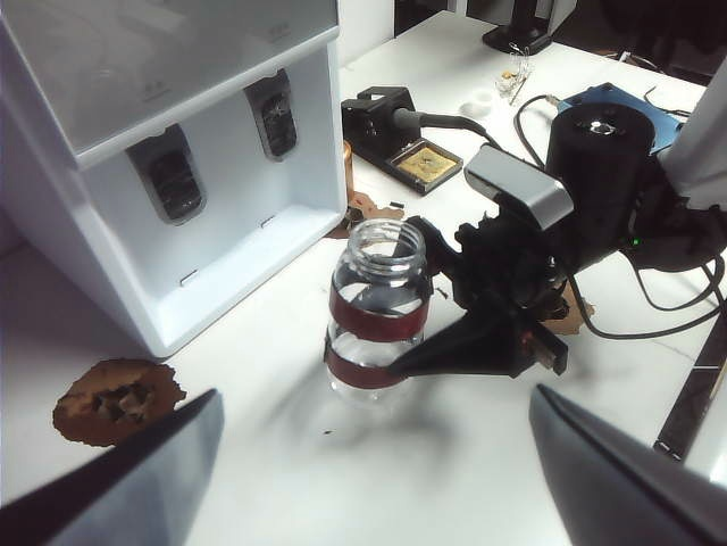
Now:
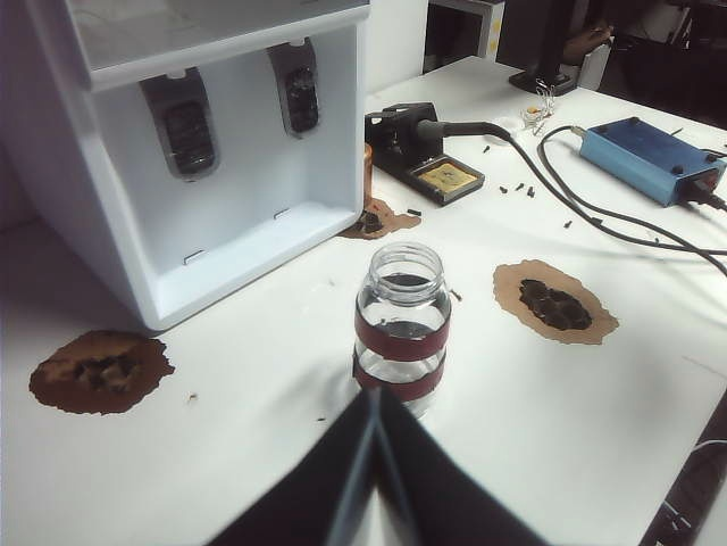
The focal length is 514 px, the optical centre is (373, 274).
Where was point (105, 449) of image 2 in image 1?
hidden
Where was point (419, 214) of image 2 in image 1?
[402, 206]
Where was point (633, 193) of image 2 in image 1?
hidden
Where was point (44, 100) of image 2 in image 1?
[30, 172]
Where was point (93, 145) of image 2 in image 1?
[85, 212]
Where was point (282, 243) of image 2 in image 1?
[272, 255]
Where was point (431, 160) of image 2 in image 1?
[409, 146]
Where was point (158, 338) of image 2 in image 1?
[166, 363]
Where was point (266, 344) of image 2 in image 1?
[269, 360]
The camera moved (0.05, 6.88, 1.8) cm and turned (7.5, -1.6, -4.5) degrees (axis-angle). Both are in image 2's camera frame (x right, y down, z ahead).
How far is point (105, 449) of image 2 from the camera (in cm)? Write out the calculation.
In image 1: hidden, so can't triangulate
Depth ≈ 34.5 cm
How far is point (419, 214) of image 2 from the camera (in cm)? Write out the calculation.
In image 1: (402, 206)
Lens distortion: small
Without the rotation = (402, 206) rotated by (-7.5, 1.6, 4.5) degrees = (419, 277)
Parallax in y = 277 − 214 = 63 px
Pixels from centre = 277 − 274 = 3 px
Depth = (focal length × move down − pixels from centre × move ahead) ÷ parallax = (514 × 6.88 − 3 × 1.8) ÷ 63 = (3536.32 − 5.4) ÷ 63 = 3530.92 ÷ 63 = 56.0 cm
